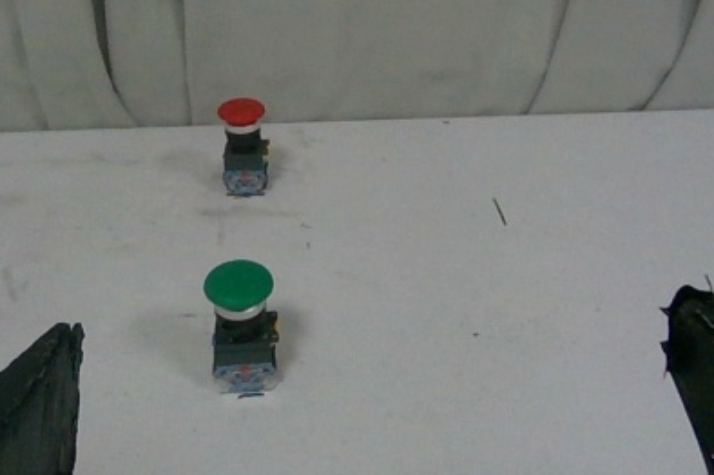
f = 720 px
> The round cap located at 240,283: how wide? [centimetres]
3.6cm
> Find the depth of the round cap located at 240,283. [centimetres]
39.6cm
